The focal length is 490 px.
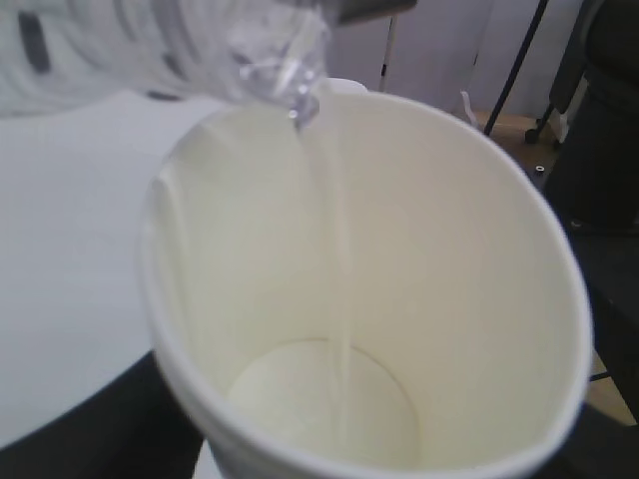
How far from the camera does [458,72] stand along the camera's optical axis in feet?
6.475

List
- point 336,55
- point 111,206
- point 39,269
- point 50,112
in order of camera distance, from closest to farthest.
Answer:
point 39,269
point 111,206
point 50,112
point 336,55

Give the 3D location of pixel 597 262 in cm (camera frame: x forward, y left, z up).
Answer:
(33.9, -19.0, -2.7)

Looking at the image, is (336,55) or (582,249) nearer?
(582,249)

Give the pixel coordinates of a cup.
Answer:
[399, 259]

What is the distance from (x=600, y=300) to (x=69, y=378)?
0.319 m

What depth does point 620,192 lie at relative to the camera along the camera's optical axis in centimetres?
34.2

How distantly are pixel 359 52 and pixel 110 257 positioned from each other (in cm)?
157.5

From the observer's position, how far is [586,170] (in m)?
0.350

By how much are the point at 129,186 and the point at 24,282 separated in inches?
4.49

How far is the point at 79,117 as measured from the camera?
1.534 feet

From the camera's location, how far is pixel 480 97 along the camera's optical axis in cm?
209.3

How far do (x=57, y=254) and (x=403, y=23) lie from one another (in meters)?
1.637

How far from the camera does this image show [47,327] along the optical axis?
286 millimetres

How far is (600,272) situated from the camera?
33.1 centimetres

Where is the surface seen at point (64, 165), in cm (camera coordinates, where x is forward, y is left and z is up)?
(40.7, 21.0, 4.8)

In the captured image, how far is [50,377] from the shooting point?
0.262m

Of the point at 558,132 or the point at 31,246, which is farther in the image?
the point at 558,132
